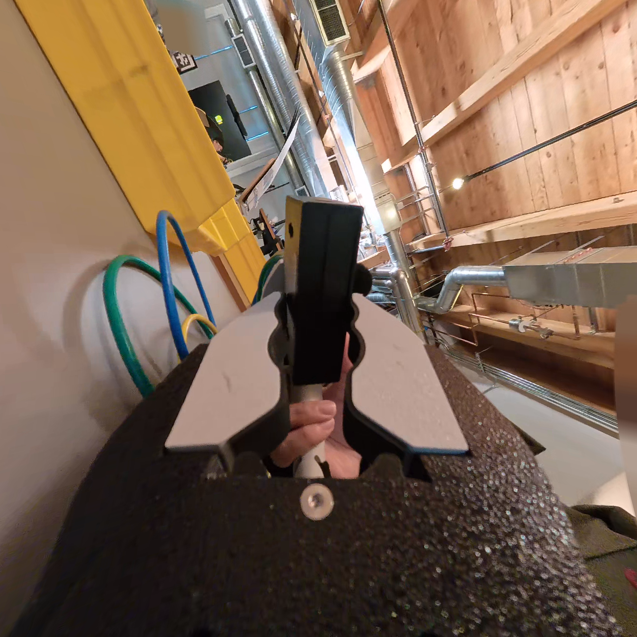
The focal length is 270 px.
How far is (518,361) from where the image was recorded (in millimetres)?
3509

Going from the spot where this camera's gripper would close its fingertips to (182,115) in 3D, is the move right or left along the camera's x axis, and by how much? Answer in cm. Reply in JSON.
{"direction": "left", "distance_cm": 13.3}

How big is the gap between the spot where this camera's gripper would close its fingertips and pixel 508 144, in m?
3.51

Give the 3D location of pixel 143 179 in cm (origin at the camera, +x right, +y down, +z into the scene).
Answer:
(-17.8, -14.1, 27.2)

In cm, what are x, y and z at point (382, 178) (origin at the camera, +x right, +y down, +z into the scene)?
(87.6, -190.3, 364.5)

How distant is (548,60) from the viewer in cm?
205.0

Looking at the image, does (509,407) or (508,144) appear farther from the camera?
(509,407)

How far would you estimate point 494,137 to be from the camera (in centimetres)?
268.9

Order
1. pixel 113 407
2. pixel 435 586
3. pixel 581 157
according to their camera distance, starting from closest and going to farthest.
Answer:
pixel 435 586 < pixel 113 407 < pixel 581 157

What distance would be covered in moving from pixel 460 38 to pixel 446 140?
0.87 m

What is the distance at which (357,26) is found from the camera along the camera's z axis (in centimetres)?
366.2

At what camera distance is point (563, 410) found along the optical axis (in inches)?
109.09

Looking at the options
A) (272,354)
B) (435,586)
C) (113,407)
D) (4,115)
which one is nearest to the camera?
(435,586)

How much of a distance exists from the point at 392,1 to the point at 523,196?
2.29 meters

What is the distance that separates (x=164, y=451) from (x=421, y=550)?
0.181 ft

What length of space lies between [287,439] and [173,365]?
4.04 inches

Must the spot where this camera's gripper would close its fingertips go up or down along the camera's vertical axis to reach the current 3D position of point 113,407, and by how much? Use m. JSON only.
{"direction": "down", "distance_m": 0.053}

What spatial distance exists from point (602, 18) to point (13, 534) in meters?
3.14

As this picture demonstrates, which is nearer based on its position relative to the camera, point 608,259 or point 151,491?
point 151,491

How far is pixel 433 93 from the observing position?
3087 mm

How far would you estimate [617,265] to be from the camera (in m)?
1.55

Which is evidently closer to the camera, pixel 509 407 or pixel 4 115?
pixel 4 115

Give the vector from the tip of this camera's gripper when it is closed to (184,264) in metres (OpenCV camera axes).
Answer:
(-0.185, -0.064, 0.227)

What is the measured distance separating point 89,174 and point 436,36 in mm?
4013

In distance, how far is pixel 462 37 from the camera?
8.284 ft

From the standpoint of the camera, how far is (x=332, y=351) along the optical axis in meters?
0.13

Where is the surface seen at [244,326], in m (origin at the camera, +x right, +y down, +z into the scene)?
(-0.028, 0.003, 0.101)
